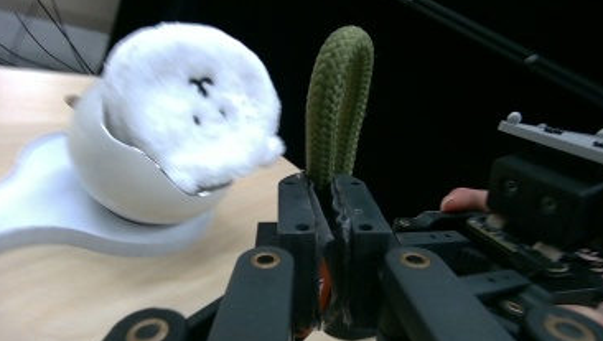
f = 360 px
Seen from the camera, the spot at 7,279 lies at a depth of 21.0 centimetres.
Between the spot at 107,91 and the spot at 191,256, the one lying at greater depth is the spot at 191,256.
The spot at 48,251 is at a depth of 23.9 centimetres.
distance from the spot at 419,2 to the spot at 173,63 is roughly 85.8 centimetres
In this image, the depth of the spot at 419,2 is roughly 93.2 centimetres.
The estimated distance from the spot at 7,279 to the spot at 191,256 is 12.9 centimetres.
